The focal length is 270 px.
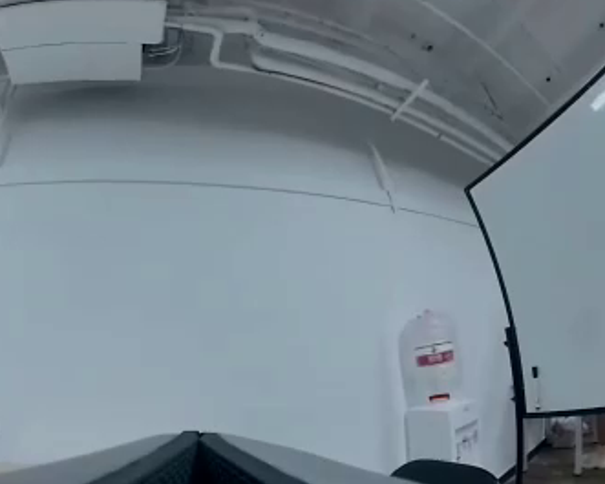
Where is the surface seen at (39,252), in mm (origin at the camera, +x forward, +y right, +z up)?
(841, -1105, 10)

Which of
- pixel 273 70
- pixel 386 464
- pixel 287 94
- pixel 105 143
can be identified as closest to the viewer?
pixel 386 464

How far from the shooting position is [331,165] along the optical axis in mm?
1901

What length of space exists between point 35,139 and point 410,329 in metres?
2.31

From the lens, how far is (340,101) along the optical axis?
7.885ft

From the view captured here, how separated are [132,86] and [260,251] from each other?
143.6 centimetres

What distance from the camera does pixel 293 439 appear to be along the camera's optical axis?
99.8 cm

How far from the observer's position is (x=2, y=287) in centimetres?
69.4

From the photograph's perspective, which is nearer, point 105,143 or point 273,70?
point 105,143

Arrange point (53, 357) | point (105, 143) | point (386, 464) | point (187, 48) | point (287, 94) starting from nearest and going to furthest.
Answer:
1. point (53, 357)
2. point (386, 464)
3. point (105, 143)
4. point (187, 48)
5. point (287, 94)

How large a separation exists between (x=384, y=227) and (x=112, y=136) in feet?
5.59

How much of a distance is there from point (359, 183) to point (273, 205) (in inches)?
27.50

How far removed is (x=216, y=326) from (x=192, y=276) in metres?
0.24

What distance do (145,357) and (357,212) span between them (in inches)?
56.47

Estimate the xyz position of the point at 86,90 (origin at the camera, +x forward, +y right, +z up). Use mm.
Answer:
(1398, -1290, 1097)

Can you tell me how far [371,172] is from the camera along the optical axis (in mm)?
2065

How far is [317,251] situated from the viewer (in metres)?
1.50

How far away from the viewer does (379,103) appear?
1907 mm

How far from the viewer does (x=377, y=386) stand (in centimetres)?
130.4

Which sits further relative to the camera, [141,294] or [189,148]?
[189,148]

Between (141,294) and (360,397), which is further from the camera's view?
(360,397)

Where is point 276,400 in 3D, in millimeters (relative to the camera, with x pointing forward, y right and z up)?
(1044, -74, -656)

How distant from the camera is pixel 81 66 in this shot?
113.9 centimetres
